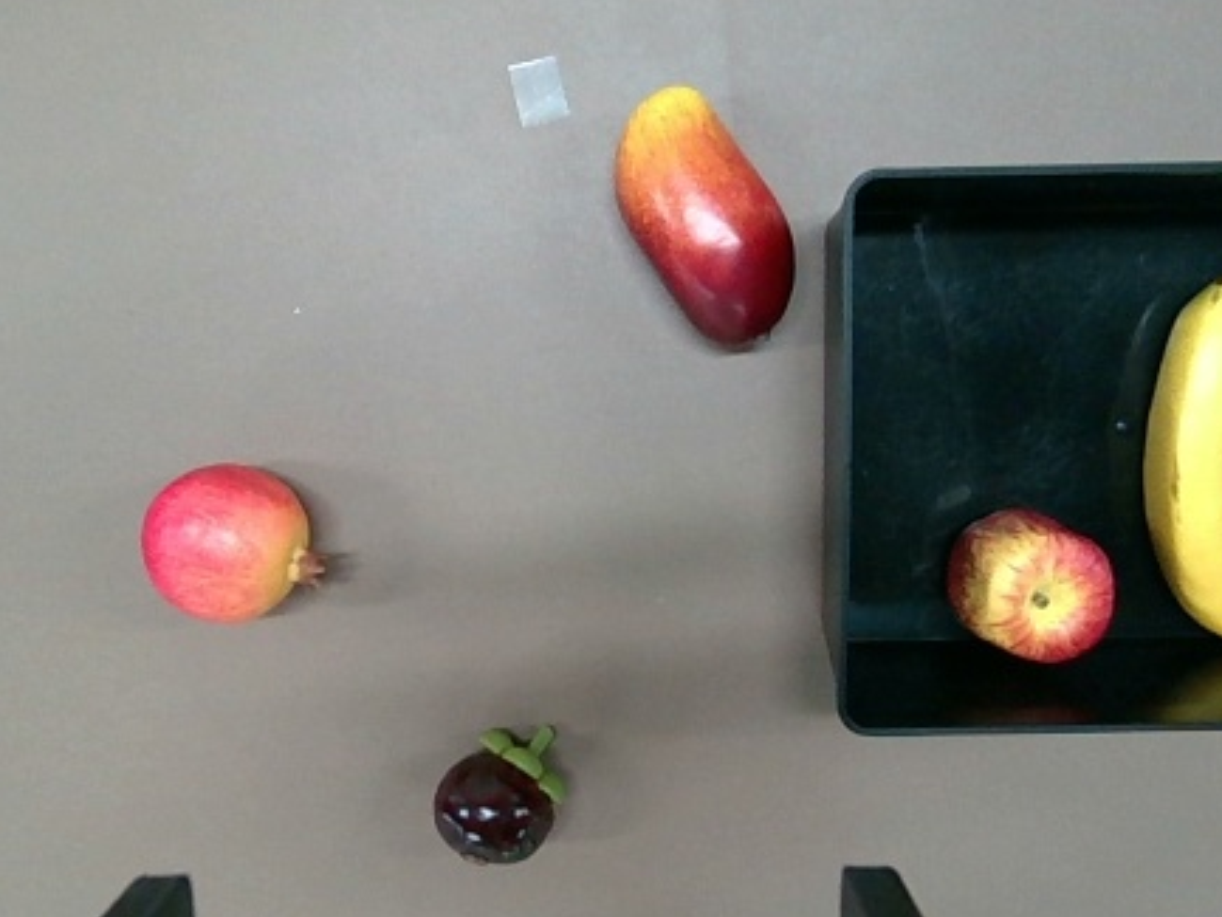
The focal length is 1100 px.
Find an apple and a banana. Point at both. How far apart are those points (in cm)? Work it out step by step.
Apple: at (1031, 591), depth ≈ 50.2 cm
Banana: at (1220, 585), depth ≈ 52.4 cm
Difference across the image ≈ 10.1 cm
Depth difference = 52.4 - 50.2 = 2.2 cm
Distance = √(difference across the image² + depth difference²) = √(10.1² + 2.2²) = 10.3 cm
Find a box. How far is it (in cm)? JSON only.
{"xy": [1008, 303], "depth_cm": 54.0}
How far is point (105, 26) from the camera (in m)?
0.528
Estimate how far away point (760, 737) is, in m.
0.584
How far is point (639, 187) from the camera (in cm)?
49.3
